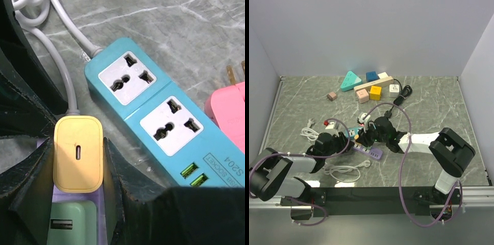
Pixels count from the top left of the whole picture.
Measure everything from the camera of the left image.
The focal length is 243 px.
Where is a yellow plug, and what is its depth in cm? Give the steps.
Location: (77, 154)
Edge pixels: (78, 116), (78, 192)
Size in pixels = 192 - 116 = 76 px
True size: about 4.2 cm
Depth = focal length * true size / size in pixels = 243 * 4.2 / 76 = 13.4 cm
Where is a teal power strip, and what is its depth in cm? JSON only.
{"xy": [156, 110], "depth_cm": 18.1}
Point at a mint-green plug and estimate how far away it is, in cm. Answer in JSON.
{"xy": [61, 227], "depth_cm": 12.6}
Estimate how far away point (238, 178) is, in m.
0.163
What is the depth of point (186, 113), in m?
0.177
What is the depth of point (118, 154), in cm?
11.7
